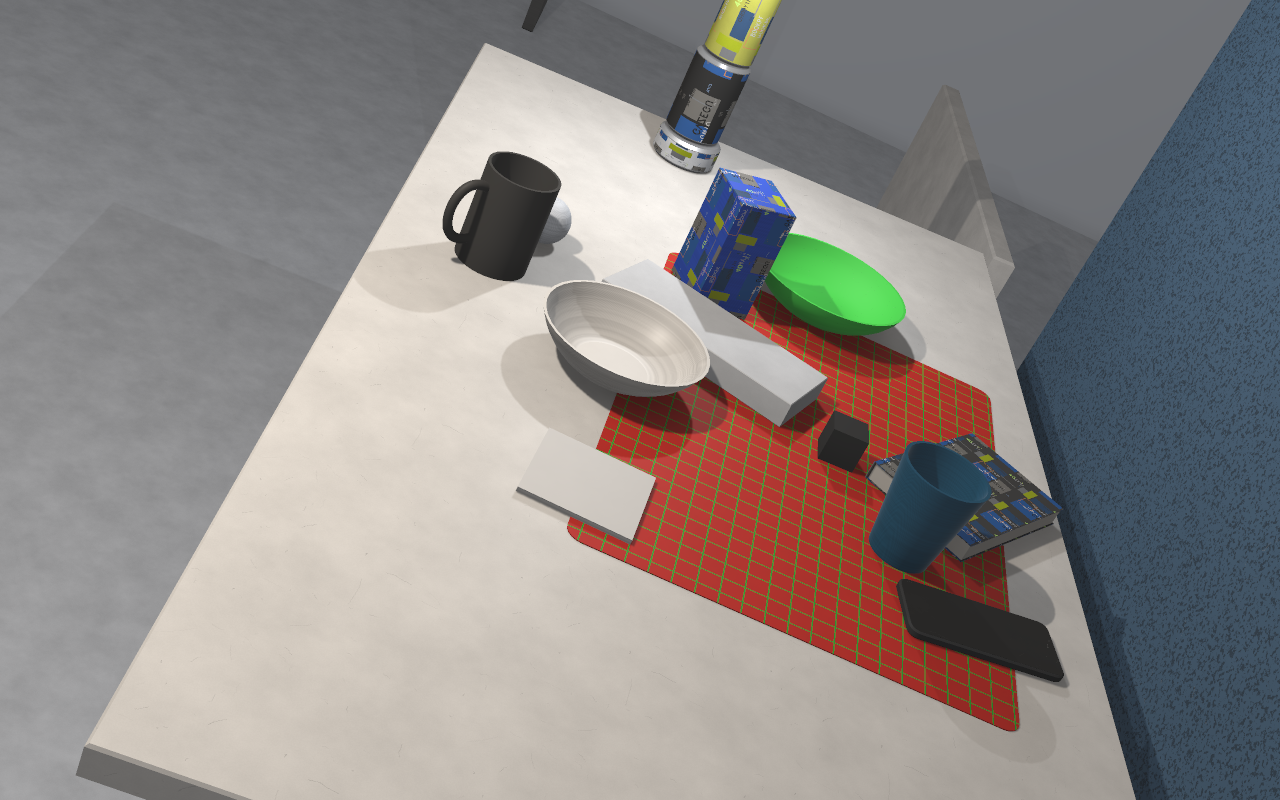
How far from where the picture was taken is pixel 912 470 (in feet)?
4.313

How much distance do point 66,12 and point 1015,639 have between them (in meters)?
2.755

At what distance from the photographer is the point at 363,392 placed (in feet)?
4.126

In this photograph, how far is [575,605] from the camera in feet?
3.739

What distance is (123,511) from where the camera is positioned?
2.111m

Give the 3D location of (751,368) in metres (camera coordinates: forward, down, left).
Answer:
(1.502, -0.031, -0.111)

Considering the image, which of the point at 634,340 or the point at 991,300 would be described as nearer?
the point at 634,340

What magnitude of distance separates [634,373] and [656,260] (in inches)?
10.74

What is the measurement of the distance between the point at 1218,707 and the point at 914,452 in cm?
38.2

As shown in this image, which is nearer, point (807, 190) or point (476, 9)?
point (807, 190)

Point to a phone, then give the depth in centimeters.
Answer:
(978, 630), 131.4 centimeters

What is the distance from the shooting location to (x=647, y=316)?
1501mm

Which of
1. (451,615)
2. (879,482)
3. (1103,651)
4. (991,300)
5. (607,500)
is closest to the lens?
(451,615)

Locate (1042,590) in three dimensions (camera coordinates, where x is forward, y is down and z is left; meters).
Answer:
(1.432, 0.181, -0.383)

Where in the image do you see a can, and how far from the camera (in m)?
[684,151], 1.926 m

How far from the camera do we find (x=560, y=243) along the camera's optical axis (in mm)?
1630

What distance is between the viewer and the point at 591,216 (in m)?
1.718

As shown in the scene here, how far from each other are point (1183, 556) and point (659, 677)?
0.724 m

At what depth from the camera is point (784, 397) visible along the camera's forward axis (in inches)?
58.24
